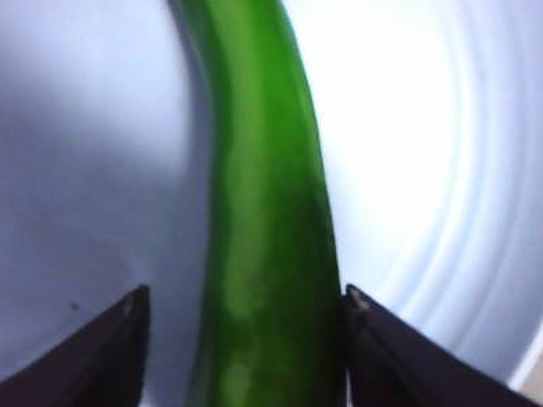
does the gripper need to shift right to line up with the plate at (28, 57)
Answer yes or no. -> No.
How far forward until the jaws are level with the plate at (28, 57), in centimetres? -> 9.5 cm.
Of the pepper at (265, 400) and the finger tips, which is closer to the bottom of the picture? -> The pepper at (265, 400).
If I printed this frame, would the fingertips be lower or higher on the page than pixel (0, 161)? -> Lower.
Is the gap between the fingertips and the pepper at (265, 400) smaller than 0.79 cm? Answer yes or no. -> No.
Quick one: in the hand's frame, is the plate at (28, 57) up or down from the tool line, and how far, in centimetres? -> 3.7 cm up.
